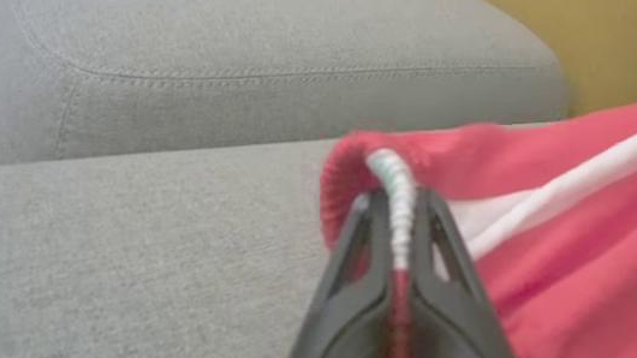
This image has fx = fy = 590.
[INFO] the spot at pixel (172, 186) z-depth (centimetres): 24.1
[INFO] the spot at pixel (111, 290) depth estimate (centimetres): 18.3
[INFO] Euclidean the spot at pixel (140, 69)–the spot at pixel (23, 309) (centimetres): 26.7
